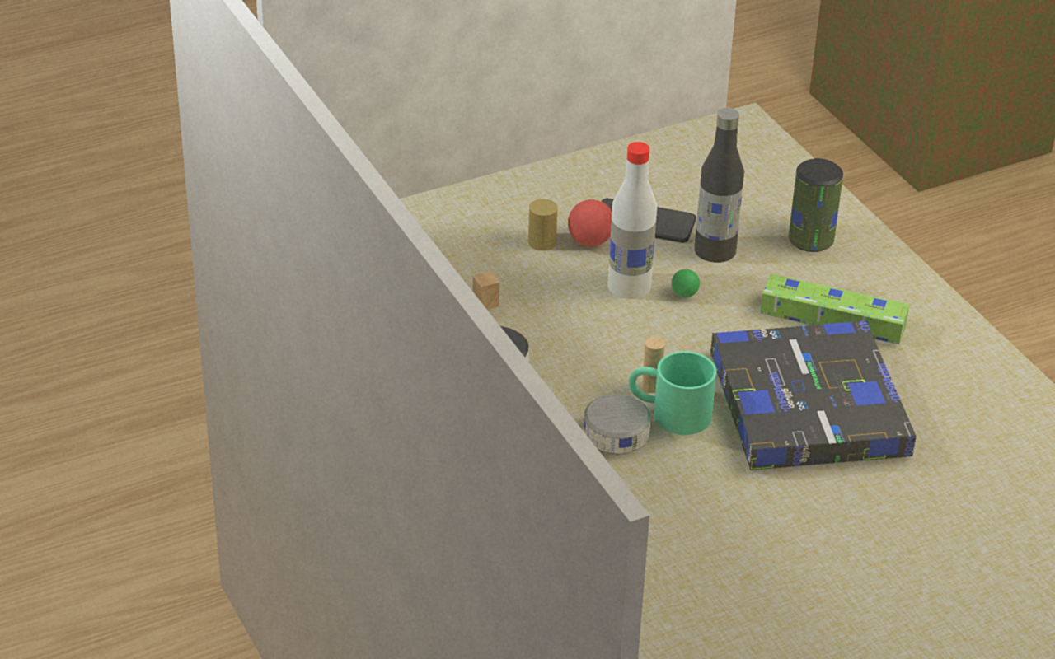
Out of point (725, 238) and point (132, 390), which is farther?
point (132, 390)

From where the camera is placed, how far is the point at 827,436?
110.01 inches

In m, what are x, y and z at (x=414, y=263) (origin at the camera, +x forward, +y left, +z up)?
(2.301, 0.118, 0.069)

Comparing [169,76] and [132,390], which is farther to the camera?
[169,76]

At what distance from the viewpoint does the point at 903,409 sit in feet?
9.31

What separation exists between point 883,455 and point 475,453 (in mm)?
728

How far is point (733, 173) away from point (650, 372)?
1.194 ft

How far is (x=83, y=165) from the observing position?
4454 millimetres

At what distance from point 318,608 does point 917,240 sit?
5.751 ft

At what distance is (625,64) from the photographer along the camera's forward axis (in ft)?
11.23

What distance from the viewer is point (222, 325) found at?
3.08m

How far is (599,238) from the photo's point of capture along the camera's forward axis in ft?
10.24

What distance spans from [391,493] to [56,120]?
87.98 inches

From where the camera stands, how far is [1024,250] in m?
4.31

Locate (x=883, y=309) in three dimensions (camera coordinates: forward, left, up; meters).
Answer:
(3.000, -0.481, 0.027)

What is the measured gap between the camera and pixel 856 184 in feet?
14.65

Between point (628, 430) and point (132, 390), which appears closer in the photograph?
point (628, 430)
